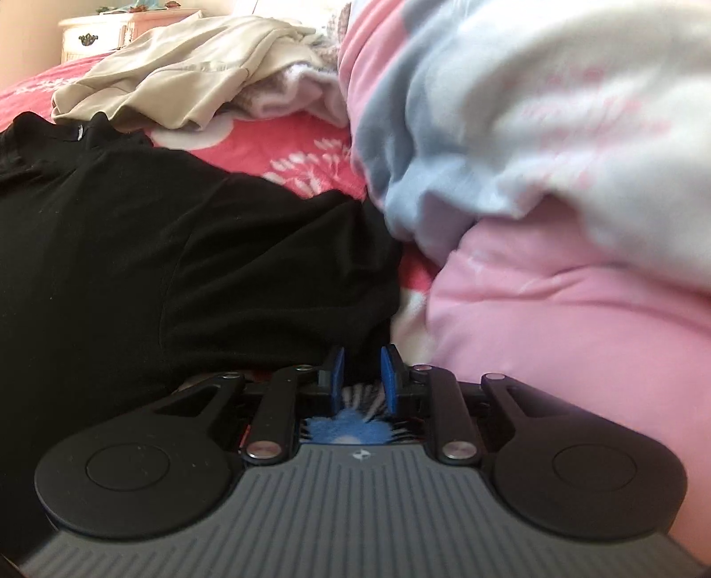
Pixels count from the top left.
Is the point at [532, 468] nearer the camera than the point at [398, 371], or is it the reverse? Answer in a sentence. Of the point at [532, 468] and the point at [398, 371], the camera is closer to the point at [532, 468].
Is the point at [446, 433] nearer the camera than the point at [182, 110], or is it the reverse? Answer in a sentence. Of the point at [446, 433] and the point at [182, 110], the camera is closer to the point at [446, 433].
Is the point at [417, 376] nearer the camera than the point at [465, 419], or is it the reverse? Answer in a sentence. Of the point at [417, 376] and the point at [465, 419], the camera is closer to the point at [465, 419].
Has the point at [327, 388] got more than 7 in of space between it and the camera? No.
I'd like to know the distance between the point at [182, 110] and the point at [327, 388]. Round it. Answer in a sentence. The distance separating the point at [182, 110] and the point at [327, 388] is roughly 13 in.
